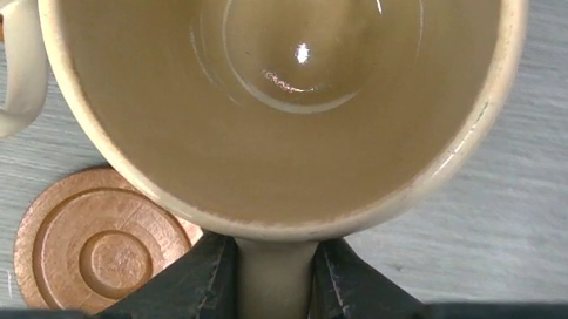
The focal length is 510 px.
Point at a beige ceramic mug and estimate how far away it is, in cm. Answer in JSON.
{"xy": [283, 15], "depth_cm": 14.7}
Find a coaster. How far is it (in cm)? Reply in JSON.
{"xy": [100, 238], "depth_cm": 27.9}
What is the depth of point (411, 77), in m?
0.118
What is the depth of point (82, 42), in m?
0.096
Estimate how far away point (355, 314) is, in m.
0.075
